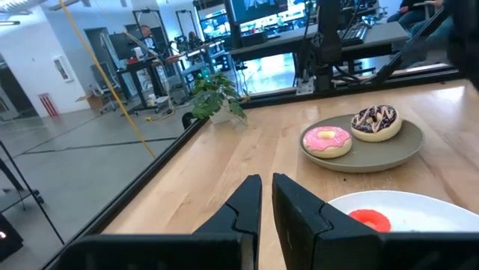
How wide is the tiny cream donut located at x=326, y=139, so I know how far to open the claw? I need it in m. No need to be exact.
0.08 metres
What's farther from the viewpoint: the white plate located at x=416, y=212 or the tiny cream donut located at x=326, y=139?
the tiny cream donut
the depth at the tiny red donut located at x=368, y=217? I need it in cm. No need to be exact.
27 centimetres
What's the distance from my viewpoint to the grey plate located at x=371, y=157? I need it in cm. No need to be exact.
40 centimetres
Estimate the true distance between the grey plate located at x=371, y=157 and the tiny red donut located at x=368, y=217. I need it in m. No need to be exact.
0.16 metres
